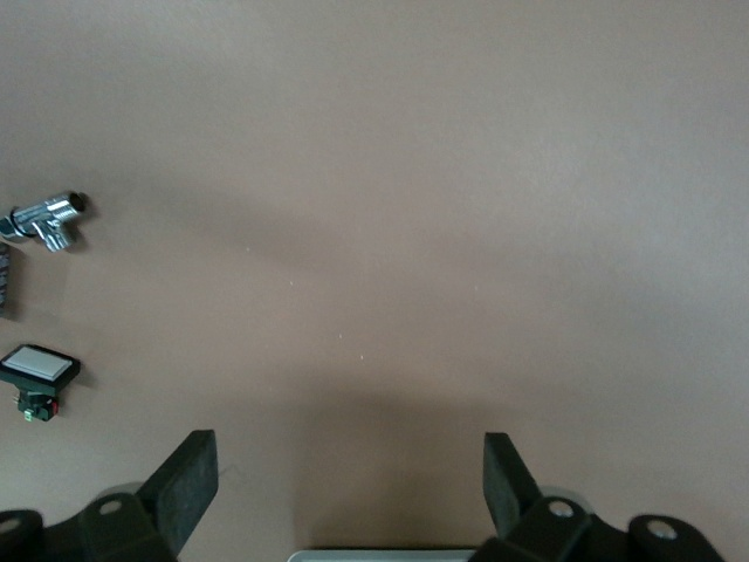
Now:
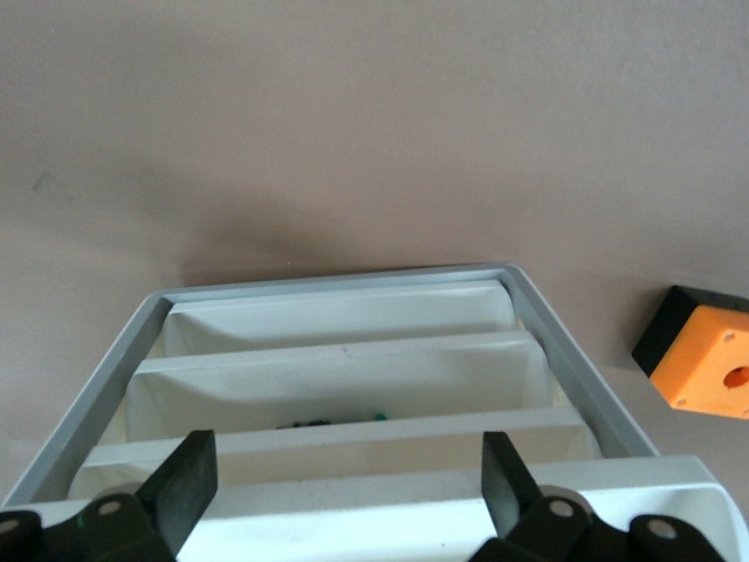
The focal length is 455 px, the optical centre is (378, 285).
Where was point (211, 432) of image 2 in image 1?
on the gripper
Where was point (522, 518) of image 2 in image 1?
on the gripper
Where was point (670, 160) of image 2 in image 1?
[696, 493]
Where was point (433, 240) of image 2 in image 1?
hidden
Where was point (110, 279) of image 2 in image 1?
[256, 537]
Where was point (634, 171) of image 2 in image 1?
[669, 498]
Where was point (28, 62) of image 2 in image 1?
[248, 405]
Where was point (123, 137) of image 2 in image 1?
[298, 450]
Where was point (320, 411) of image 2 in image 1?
out of view
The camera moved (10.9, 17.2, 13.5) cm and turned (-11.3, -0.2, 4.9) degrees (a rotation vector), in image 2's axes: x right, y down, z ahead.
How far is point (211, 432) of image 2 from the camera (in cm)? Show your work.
In image 1: it moves with the camera, so can't triangulate
Estimated depth ~ 14.8 cm
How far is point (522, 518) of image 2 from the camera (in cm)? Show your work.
In image 1: it moves with the camera, so can't triangulate
Estimated depth ~ 10.7 cm
